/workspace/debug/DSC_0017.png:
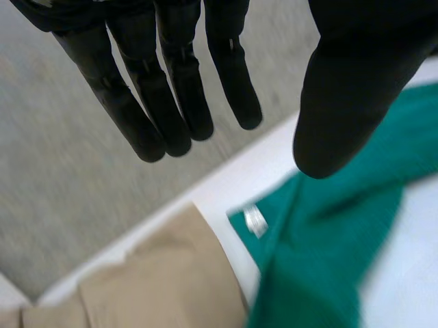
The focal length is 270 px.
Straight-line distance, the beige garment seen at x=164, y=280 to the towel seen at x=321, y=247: 18.6 cm.
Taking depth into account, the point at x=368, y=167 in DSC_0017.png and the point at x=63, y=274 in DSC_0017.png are 68.2 cm apart.
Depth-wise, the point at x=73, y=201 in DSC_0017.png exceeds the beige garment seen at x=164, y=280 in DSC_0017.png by 29.6 cm.
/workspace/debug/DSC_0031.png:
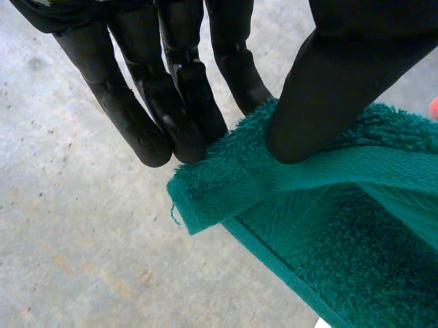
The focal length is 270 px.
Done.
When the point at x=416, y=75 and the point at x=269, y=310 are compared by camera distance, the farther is the point at x=416, y=75.
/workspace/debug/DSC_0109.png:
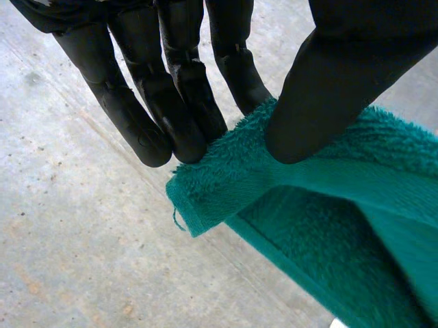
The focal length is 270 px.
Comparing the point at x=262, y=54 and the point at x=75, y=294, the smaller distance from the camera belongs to the point at x=75, y=294.
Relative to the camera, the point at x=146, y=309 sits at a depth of 61.5 cm.
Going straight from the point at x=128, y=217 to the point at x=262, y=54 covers 74.1 cm.
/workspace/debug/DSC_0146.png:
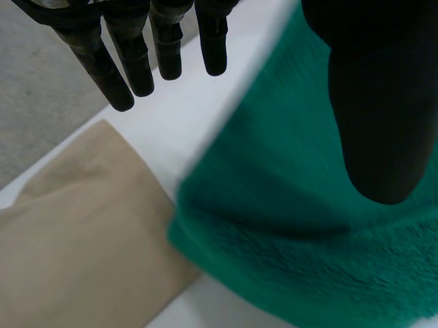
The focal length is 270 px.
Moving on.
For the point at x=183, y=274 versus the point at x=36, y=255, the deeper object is the point at x=36, y=255.
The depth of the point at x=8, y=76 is 45.3 cm.
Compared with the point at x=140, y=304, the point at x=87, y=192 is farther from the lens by 7.6 cm.
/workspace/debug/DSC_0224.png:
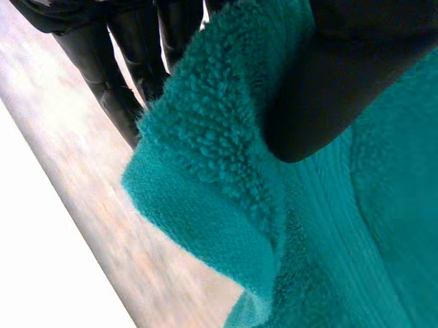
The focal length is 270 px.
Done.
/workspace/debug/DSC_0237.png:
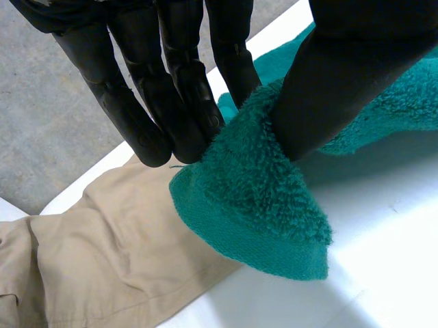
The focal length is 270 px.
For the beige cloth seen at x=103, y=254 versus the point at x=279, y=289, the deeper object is the beige cloth seen at x=103, y=254.
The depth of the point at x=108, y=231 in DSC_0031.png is 67.0 cm.
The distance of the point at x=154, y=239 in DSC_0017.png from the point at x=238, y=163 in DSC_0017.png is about 26.5 cm.
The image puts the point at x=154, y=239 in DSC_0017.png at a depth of 38.4 cm.
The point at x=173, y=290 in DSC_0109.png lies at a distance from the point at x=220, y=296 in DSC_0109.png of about 11.5 cm.
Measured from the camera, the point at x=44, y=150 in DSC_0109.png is 70.0 cm away.
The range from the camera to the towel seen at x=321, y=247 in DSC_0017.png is 28.7 cm.
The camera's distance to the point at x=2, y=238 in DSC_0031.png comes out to 62.7 cm.
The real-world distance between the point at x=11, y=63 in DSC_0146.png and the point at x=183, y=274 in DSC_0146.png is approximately 48.7 cm.
